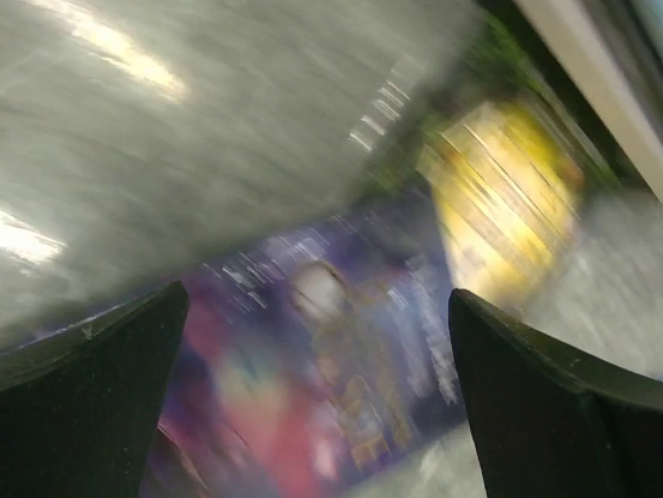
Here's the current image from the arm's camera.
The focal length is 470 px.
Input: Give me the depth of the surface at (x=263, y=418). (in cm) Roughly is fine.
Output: about 23 cm
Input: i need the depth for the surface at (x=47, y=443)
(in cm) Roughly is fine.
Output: about 8 cm
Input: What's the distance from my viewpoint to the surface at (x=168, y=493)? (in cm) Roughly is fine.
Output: about 22 cm
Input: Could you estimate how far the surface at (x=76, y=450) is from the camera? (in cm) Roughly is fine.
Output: about 9 cm
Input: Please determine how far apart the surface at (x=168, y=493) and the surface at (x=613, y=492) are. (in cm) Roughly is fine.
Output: about 21 cm
